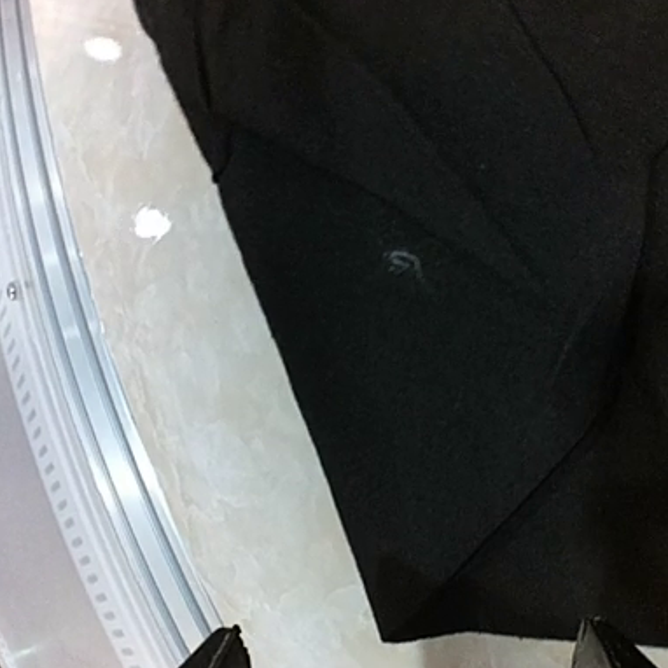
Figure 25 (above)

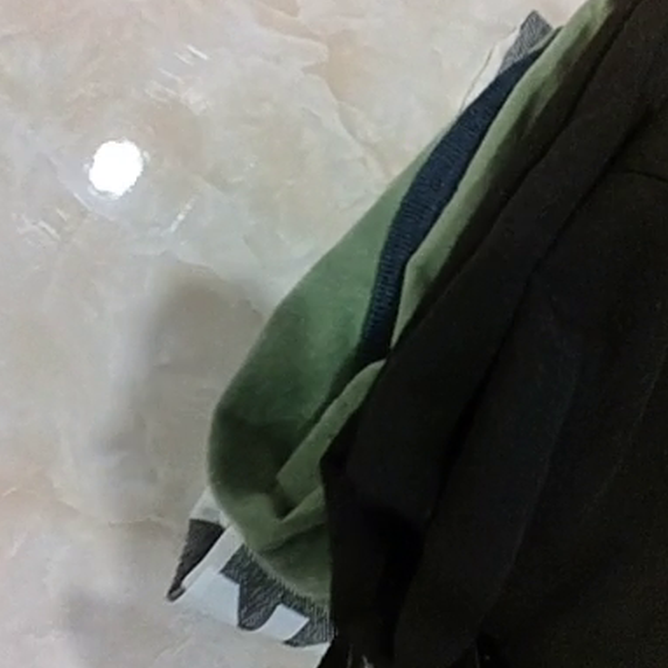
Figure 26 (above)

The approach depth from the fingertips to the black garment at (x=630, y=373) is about 2.5 cm.
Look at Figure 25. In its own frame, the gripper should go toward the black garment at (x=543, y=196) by 2.8 cm right and 6.6 cm up.
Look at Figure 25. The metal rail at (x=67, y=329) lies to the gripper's left.
